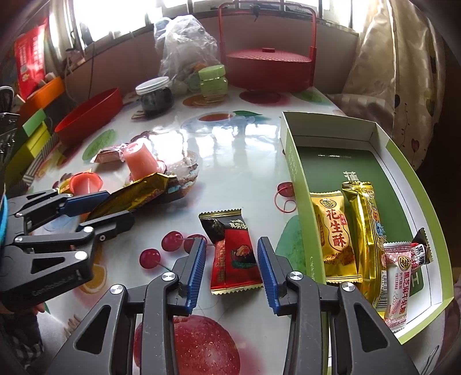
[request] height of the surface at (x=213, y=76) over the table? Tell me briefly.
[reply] Measured up from the table, the surface at (x=213, y=76) is at 0.047 meters.
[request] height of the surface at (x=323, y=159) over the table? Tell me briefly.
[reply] The surface at (x=323, y=159) is 0.000 meters above the table.
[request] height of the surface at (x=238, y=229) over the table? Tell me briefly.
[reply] The surface at (x=238, y=229) is 0.017 meters above the table.
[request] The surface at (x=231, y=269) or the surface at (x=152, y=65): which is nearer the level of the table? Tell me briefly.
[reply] The one that's lower is the surface at (x=231, y=269).
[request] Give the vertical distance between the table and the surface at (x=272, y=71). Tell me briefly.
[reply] Measured up from the table, the surface at (x=272, y=71) is at 0.046 meters.
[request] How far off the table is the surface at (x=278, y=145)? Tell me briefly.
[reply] Relative to the table, the height of the surface at (x=278, y=145) is 0.000 meters.
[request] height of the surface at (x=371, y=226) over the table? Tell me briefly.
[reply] The surface at (x=371, y=226) is 0.026 meters above the table.
